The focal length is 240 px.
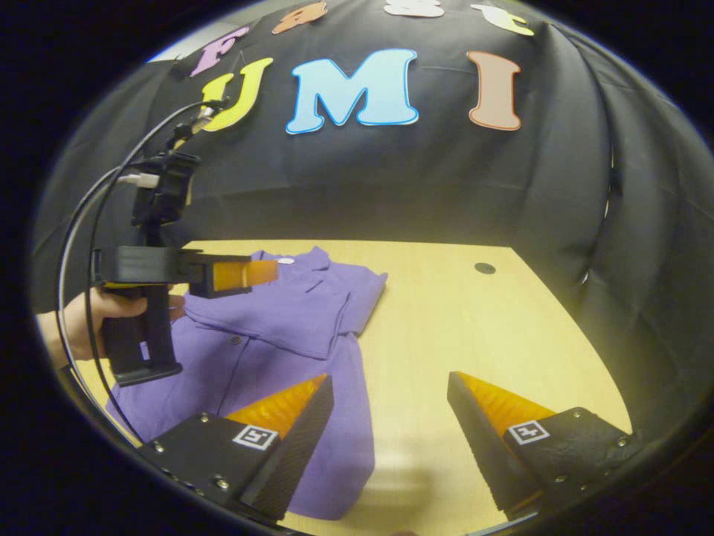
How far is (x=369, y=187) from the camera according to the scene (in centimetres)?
58.3

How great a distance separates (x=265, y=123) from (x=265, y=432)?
28.93 inches

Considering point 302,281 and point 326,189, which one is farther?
point 326,189

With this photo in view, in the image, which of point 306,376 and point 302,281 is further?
point 302,281

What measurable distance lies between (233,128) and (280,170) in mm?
254

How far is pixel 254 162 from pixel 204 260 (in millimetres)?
564

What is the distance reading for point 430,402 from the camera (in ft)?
0.757

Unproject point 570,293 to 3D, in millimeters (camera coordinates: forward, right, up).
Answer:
(544, 684, -91)

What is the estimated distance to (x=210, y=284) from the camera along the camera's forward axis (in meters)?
0.175

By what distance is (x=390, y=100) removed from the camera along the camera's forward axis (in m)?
0.433

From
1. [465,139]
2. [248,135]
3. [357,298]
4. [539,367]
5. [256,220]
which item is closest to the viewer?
[539,367]

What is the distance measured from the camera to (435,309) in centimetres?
38.9

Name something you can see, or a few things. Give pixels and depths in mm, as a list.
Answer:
- bare table (476,335): 321 mm

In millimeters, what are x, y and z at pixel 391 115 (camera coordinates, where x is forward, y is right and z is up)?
(457, 67, 410)

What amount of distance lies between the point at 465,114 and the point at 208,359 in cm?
76.9

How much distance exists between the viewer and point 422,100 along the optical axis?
16.69 inches

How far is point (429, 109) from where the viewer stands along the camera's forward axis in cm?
43.5

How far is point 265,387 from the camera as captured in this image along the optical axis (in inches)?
10.00
